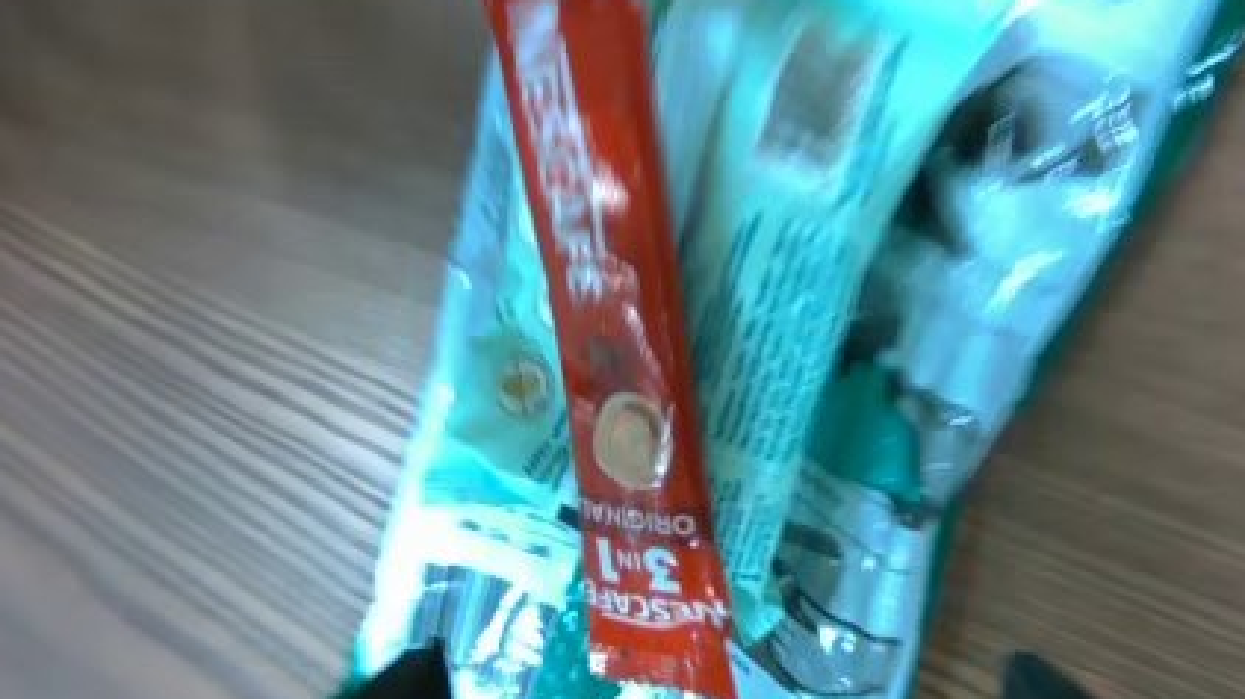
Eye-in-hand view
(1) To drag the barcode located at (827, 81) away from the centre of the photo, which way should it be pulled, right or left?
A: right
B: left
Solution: A
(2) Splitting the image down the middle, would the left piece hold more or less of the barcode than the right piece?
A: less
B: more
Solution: A
